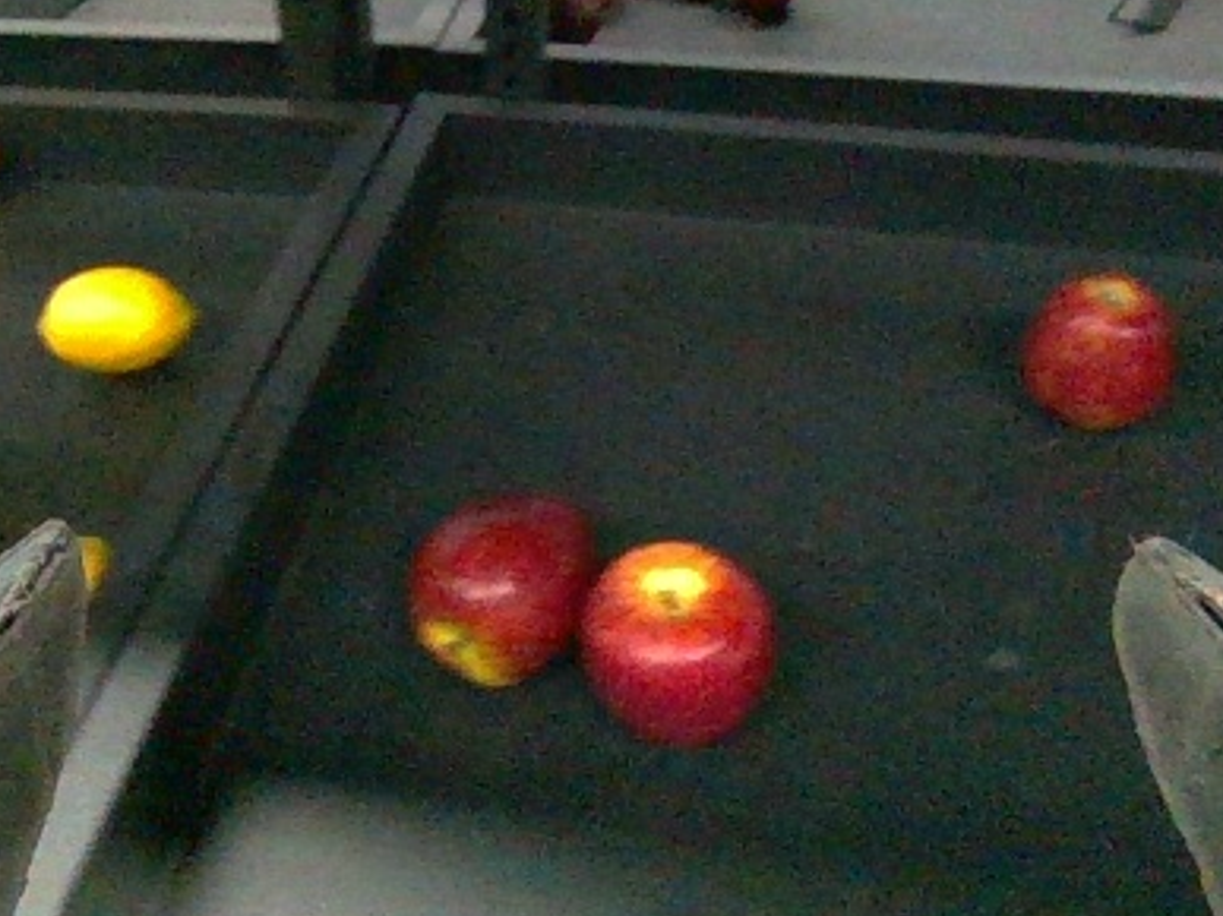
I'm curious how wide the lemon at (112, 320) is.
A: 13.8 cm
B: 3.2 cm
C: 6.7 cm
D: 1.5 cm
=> C
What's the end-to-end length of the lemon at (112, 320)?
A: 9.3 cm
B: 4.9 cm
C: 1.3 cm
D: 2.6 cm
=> A
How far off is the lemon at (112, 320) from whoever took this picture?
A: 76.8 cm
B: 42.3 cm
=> A
